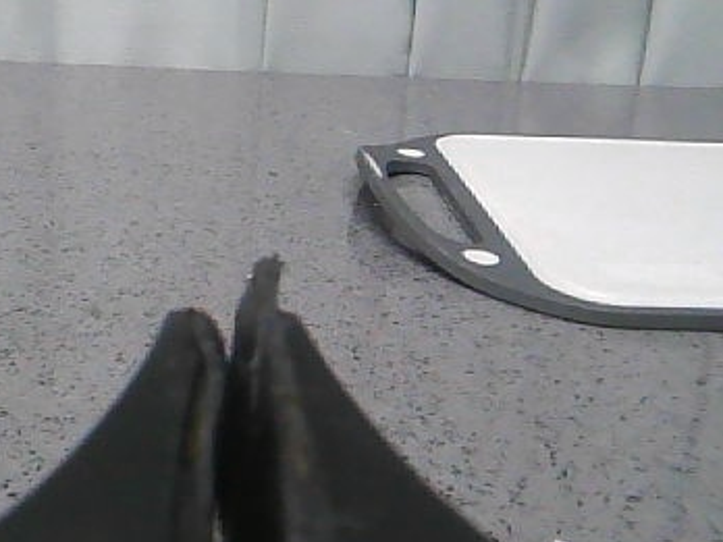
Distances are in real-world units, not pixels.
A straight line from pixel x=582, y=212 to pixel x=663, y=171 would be 102 mm long.
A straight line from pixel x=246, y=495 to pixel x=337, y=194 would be 430 mm long.
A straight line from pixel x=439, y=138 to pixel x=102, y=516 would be 555 mm long.
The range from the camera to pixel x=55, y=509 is 77 mm.
